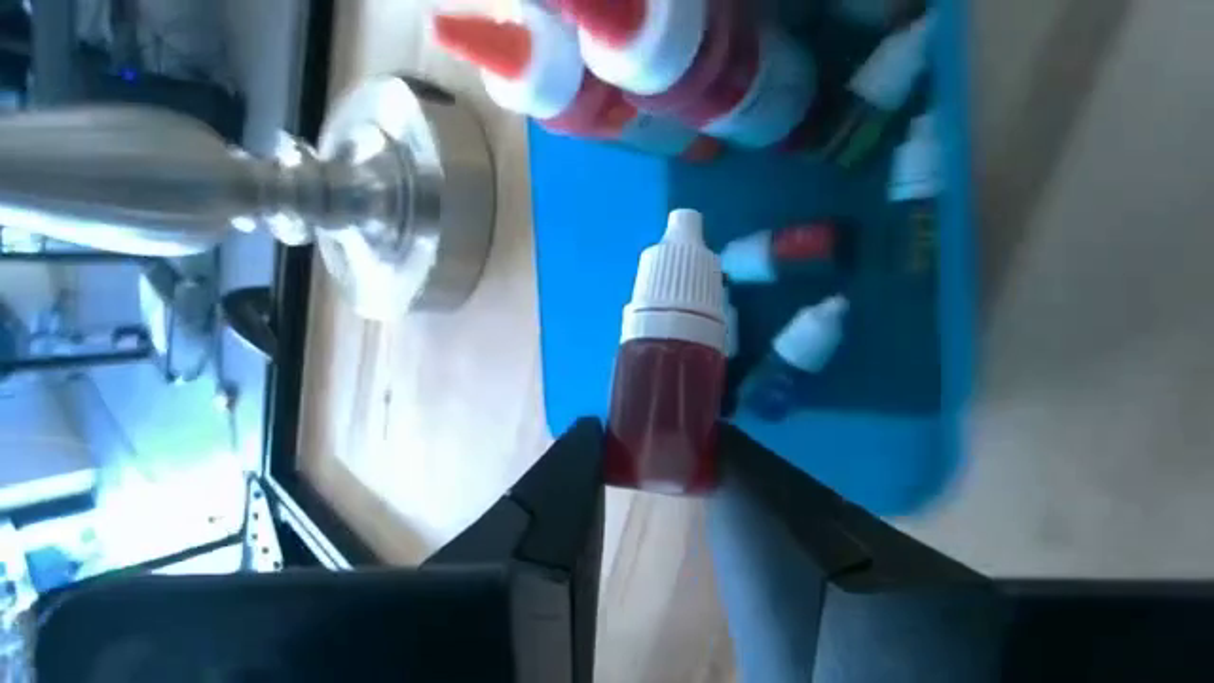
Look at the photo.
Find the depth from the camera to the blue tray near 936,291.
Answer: 189 mm
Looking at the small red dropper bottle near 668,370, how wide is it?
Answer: 17 mm
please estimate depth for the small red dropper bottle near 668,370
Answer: 96 mm
